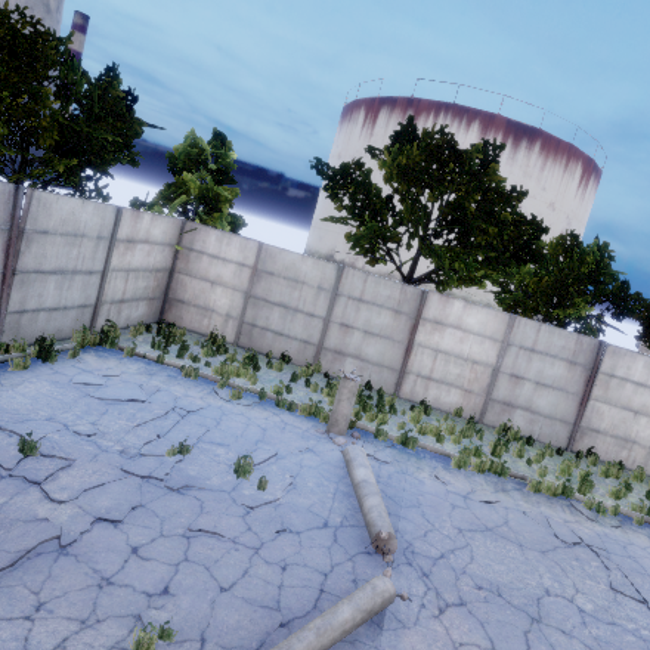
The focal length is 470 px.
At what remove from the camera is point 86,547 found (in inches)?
253

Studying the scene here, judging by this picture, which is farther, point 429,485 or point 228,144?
point 228,144

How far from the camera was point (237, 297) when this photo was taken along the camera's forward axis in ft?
55.0

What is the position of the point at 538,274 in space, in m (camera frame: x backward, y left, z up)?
(-23.21, -11.14, 2.69)

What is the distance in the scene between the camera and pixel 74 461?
816 centimetres

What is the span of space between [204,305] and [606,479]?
13.9 metres

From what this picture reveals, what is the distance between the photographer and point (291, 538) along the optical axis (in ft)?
24.4

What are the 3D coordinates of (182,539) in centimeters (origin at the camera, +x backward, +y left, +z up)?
(-692, 187, -288)

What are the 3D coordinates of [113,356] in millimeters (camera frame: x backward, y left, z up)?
(-13125, 5380, -749)

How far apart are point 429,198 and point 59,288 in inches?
446

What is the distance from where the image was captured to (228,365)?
13.8 meters

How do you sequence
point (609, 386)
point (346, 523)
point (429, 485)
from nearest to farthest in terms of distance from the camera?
point (346, 523)
point (429, 485)
point (609, 386)

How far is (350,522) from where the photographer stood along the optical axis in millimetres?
8189

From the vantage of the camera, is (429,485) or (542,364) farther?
(542,364)

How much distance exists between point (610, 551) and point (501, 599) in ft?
12.2

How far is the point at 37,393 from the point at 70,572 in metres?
4.99

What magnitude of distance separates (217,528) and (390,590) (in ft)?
8.52

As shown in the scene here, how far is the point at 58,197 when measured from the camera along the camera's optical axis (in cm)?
1161

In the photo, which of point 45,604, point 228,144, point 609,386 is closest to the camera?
point 45,604

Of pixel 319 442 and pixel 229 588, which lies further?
pixel 319 442

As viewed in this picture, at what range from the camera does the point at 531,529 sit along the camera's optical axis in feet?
30.5

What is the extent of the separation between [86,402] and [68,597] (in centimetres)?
508

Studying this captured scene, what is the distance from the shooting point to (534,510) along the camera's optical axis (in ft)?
33.3
